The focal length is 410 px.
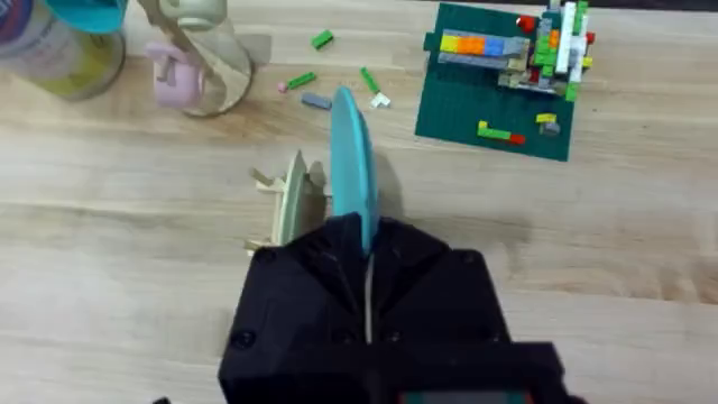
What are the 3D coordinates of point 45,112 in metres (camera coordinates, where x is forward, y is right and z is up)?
(0.474, -0.369, 0.097)

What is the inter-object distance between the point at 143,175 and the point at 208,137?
0.08m

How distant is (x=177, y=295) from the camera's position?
42.5 centimetres

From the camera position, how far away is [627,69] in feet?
1.45

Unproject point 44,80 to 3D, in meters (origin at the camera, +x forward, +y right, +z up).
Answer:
(0.422, -0.329, 0.119)

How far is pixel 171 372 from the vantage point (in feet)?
1.35

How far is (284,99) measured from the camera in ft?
1.51

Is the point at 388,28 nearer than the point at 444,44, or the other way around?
the point at 444,44

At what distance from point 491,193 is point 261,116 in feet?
0.86

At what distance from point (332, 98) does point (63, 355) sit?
38.8 centimetres

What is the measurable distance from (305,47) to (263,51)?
49 millimetres

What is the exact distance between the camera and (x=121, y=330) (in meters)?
0.42

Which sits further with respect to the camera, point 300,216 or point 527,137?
point 527,137

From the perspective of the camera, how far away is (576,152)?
429 millimetres

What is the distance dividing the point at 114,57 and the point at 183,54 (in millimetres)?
151

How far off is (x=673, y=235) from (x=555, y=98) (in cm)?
17.9

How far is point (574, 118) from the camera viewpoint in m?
0.44

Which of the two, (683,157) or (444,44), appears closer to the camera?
(444,44)

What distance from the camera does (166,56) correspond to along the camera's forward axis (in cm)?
36.7

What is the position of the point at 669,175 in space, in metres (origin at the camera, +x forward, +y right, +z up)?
(0.418, 0.312, 0.021)

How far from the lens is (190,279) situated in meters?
0.43

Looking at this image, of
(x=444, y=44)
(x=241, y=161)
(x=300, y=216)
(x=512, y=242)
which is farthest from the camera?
(x=241, y=161)

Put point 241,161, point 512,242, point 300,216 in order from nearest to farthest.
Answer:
point 300,216
point 512,242
point 241,161
